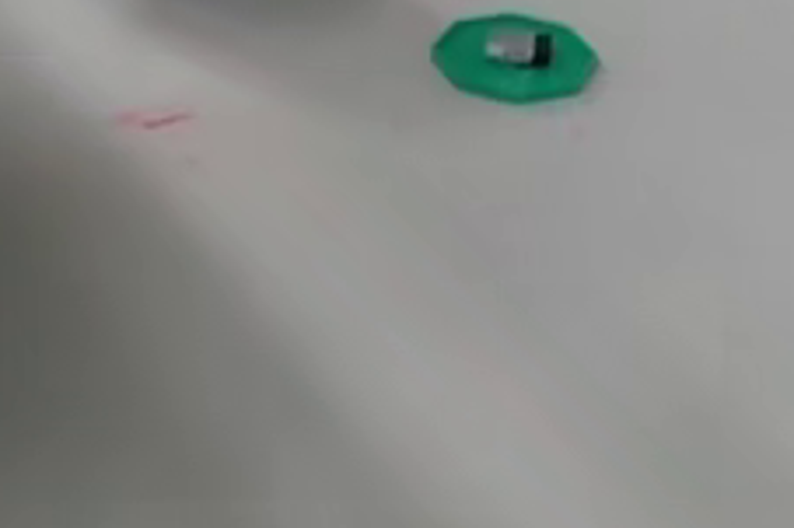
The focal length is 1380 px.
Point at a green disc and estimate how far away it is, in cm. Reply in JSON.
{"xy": [515, 54], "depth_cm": 38.4}
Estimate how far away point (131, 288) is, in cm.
31.5
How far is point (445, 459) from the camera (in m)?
0.269
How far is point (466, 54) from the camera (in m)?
0.392
